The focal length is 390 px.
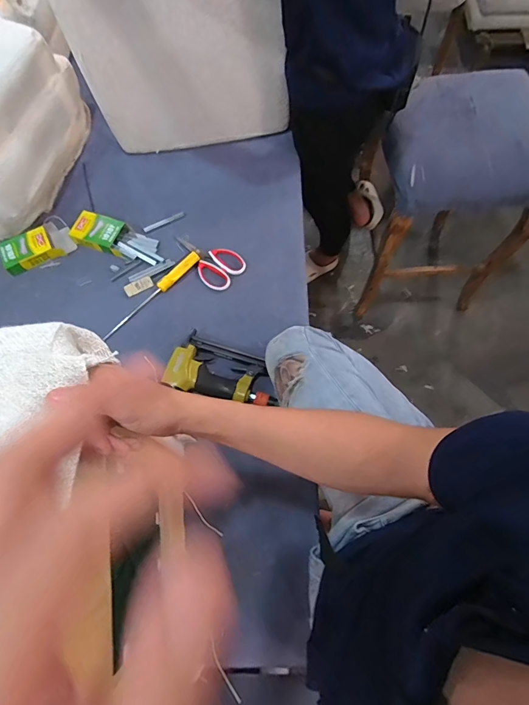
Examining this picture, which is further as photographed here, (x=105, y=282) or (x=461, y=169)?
(x=461, y=169)

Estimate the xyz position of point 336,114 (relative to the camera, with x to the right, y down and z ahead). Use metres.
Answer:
(0.164, -0.542, 0.884)

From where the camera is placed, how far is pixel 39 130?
860 mm

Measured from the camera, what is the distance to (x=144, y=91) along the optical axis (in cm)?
85.3

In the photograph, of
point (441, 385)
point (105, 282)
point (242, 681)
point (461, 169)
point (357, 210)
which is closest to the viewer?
point (242, 681)

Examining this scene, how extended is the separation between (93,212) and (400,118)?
85.4cm

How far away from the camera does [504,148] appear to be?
3.377ft

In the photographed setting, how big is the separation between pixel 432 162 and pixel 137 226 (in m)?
0.806

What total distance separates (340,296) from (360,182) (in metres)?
0.428

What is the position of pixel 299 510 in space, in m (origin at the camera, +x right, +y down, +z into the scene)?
(0.059, 0.265, 0.651)

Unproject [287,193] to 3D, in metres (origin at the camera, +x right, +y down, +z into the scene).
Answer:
(0.057, -0.384, 0.939)

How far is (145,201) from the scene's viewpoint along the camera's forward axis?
3.104 feet

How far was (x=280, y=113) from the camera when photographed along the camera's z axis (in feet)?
3.104

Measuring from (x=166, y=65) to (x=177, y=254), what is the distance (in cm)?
38.5

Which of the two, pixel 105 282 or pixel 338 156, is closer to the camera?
pixel 105 282

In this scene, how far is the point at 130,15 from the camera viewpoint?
0.737m

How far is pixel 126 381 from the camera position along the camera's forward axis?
13.31 inches

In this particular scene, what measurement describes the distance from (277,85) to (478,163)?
572 millimetres

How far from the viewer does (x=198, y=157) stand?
0.976 meters

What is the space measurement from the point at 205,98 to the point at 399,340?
1126mm

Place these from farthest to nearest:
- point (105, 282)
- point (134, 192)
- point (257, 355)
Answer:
point (134, 192) > point (105, 282) > point (257, 355)

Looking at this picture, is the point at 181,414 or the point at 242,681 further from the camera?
the point at 242,681

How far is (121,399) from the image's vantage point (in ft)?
1.077
